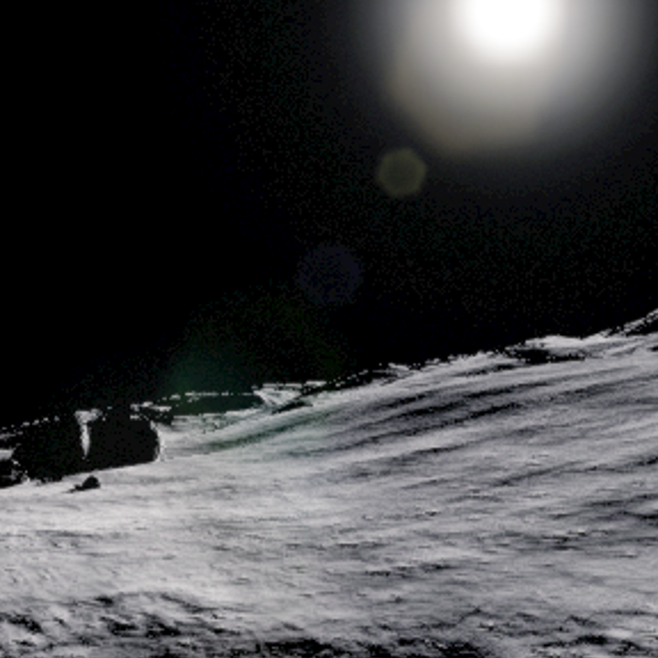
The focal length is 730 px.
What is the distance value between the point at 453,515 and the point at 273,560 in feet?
34.0

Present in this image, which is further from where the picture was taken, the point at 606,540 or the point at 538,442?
the point at 538,442

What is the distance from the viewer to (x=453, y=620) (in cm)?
2683

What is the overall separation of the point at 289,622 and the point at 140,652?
5320 mm

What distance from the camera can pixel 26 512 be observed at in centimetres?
5969

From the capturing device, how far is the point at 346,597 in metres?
31.2

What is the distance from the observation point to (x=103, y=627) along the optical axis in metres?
31.1

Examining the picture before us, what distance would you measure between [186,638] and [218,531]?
17607 millimetres

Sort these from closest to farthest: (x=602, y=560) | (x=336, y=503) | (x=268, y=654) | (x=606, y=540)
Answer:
(x=268, y=654), (x=602, y=560), (x=606, y=540), (x=336, y=503)

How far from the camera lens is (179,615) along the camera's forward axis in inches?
1243

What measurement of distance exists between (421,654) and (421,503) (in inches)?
876

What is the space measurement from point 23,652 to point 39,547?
623 inches

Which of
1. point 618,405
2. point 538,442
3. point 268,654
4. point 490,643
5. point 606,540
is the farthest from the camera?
point 618,405

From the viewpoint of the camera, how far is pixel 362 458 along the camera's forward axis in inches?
3057

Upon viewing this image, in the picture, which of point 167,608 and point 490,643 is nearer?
point 490,643

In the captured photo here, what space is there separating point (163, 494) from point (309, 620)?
42.7 m

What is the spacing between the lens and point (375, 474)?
6398 centimetres

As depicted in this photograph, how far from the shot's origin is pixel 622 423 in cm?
6103

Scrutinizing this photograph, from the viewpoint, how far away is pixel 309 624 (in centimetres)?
2893

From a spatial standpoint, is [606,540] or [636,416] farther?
[636,416]

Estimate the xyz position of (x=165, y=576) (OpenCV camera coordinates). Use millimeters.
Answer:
(-7435, 11210, 36758)

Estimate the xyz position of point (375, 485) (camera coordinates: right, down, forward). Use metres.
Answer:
(3.78, 11.47, 57.78)

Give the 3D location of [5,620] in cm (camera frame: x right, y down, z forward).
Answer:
(-1278, 1133, 3226)
